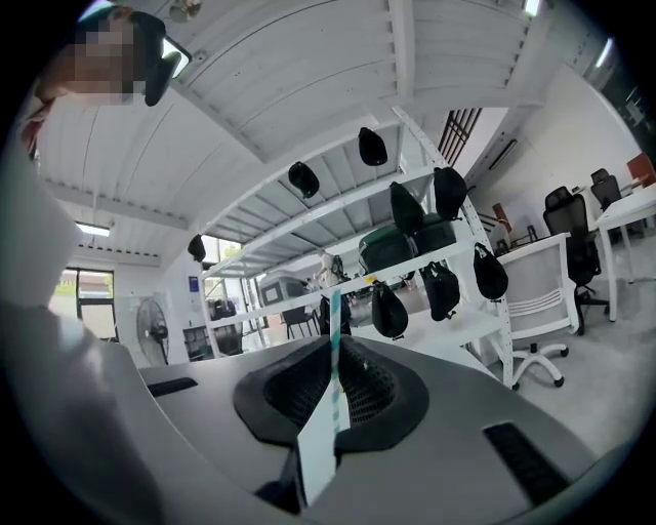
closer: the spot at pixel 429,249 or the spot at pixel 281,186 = the spot at pixel 429,249
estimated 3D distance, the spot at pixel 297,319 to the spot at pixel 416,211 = 238.4cm
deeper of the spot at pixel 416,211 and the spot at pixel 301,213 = the spot at pixel 301,213
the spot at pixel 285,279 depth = 111.6cm
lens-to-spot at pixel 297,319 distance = 245.6cm
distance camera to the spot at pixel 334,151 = 88.9cm
